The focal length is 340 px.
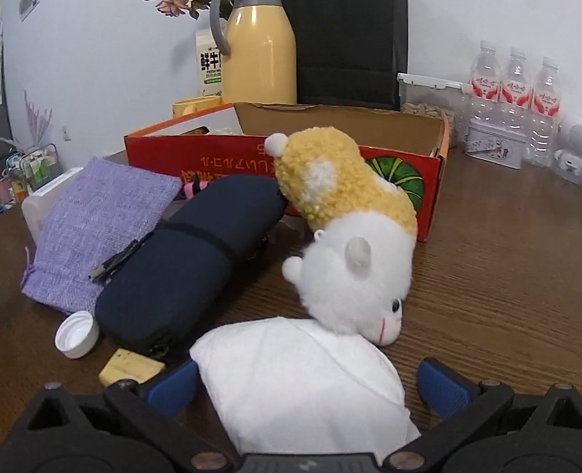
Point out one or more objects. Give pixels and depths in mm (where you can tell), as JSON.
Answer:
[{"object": "white packet", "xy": [304, 390], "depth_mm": 111}, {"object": "white cap", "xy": [77, 333], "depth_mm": 160}, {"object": "purple woven pouch", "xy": [96, 223], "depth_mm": 225}, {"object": "yellow-and-white plush toy", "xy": [349, 232]}, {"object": "navy case", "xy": [192, 268], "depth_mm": 172}, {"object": "open red cardboard box", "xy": [163, 155], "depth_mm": 324}]

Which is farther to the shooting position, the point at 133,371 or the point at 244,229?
the point at 244,229

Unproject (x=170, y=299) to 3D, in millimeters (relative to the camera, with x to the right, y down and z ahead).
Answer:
(-61, 30, 159)

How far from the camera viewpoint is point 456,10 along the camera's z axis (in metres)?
0.503

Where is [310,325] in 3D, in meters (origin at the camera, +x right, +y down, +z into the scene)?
(0.009, 0.040, 0.149)

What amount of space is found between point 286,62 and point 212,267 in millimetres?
493

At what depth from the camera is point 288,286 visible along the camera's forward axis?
0.693ft

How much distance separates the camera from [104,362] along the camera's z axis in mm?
156

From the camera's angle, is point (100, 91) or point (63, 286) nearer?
point (63, 286)

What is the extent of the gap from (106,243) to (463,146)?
56.8cm

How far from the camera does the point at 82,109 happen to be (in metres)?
1.260

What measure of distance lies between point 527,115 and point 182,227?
2.038 ft

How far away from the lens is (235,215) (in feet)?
0.651

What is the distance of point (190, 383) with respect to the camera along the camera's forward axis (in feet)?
0.382

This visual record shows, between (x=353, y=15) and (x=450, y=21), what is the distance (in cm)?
20.0

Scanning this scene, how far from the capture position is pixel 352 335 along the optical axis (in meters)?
0.146

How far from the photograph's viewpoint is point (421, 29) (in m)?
0.562

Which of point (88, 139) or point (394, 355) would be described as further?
point (88, 139)
